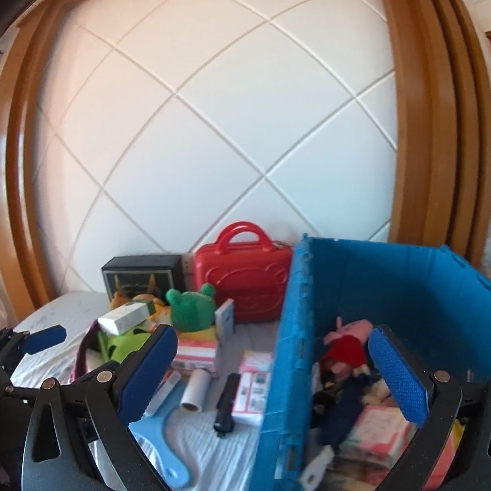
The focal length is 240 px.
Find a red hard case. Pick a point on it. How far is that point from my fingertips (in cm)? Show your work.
Where the fingertips would meet: pixel (275, 323), depth ≈ 12.9 cm
Red hard case: pixel (249, 273), depth ≈ 60.9 cm
Forward = object depth - fingertip depth = 60.9 - 12.9 = 48.0 cm
Right of the fingertips ≈ -6.4 cm
Down from the fingertips ≈ 0.3 cm
Total distance = √(forward² + right² + down²) = √(48.0² + (-6.4)² + 0.3²) = 48.4 cm
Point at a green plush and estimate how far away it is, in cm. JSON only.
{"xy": [193, 309], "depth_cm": 52.5}
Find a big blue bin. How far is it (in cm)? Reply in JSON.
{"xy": [446, 312], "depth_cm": 42.4}
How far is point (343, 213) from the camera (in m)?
0.739
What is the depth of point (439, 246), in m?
0.647
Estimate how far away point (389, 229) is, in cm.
77.0
